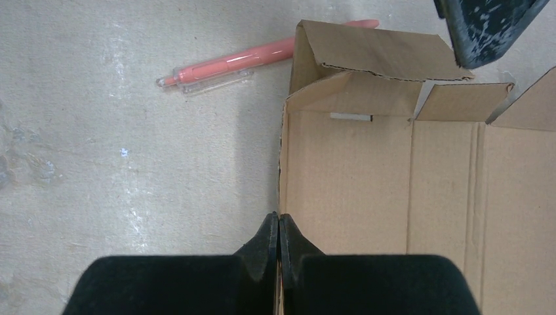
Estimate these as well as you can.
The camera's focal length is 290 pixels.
**Question:** How far is the fingertip position from the box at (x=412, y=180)?
A. 10.7 cm
B. 7.1 cm
**Answer:** A

**Question:** What's the depth of the pen in this frame?
A. 17.5 cm
B. 36.0 cm
**Answer:** A

**Question:** Looking at this frame, should the TCP go left to align with the pen?
A. No
B. Yes
**Answer:** B

